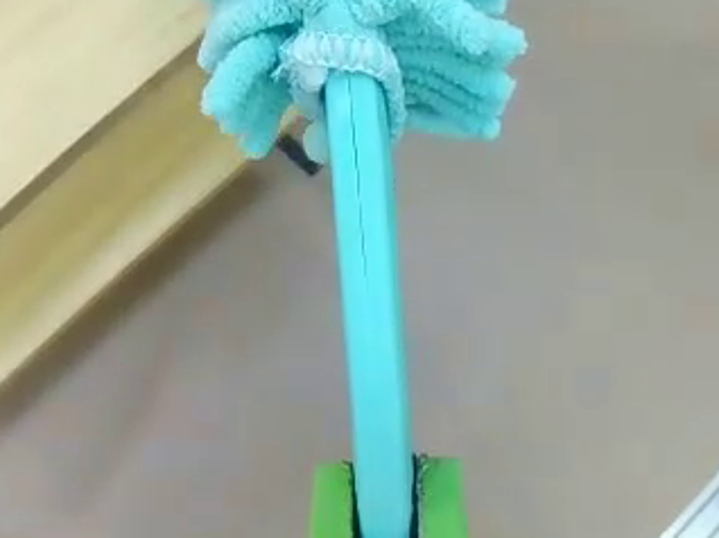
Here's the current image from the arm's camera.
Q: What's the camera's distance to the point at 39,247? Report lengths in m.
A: 0.443 meters
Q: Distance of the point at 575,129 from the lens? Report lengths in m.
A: 0.655 meters
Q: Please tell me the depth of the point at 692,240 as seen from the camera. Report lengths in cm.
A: 64.9 centimeters
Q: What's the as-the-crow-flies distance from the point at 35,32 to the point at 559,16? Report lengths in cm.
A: 50.8 centimeters
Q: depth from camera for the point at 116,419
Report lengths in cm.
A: 58.9 centimeters
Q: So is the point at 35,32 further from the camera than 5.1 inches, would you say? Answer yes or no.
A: Yes
